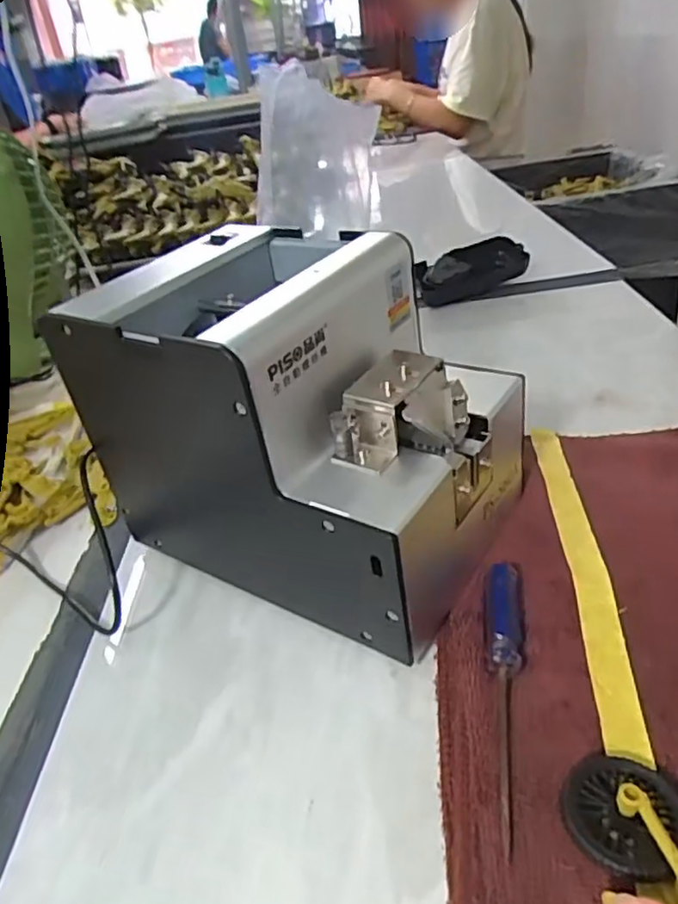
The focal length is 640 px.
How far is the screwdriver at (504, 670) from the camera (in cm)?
24.6
